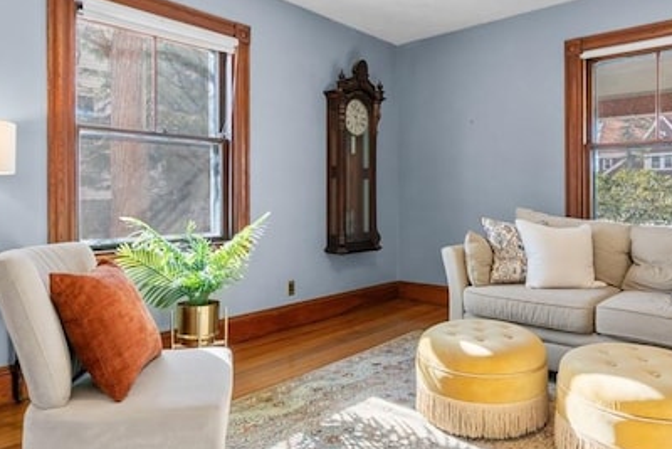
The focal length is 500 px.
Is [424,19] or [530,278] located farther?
[424,19]

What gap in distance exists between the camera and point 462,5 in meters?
3.93

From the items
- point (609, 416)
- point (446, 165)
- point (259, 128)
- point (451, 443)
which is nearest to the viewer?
point (609, 416)

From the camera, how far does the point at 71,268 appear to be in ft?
6.34

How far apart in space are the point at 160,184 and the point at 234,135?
62 cm

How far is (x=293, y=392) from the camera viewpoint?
2.73 metres

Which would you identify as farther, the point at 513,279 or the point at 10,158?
the point at 513,279

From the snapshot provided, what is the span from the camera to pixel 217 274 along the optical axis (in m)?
2.65

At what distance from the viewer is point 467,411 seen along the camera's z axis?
2.14 meters

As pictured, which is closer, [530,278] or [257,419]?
[257,419]

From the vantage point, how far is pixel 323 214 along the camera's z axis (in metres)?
4.38

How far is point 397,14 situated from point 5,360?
11.8 feet

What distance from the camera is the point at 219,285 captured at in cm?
265

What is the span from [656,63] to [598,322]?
2.15 meters

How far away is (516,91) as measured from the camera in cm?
412

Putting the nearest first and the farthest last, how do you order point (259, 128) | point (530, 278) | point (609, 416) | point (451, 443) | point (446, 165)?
point (609, 416) → point (451, 443) → point (530, 278) → point (259, 128) → point (446, 165)

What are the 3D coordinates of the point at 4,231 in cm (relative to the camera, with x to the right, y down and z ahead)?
(-170, 2, 277)

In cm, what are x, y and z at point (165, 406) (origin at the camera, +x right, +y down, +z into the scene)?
(-48, 52, 152)

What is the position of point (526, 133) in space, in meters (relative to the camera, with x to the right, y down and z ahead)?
(1.63, -0.78, 4.08)

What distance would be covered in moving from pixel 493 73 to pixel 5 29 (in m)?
3.49

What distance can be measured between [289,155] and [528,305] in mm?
2196

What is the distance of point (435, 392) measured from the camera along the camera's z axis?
2254 mm

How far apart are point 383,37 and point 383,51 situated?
0.46ft
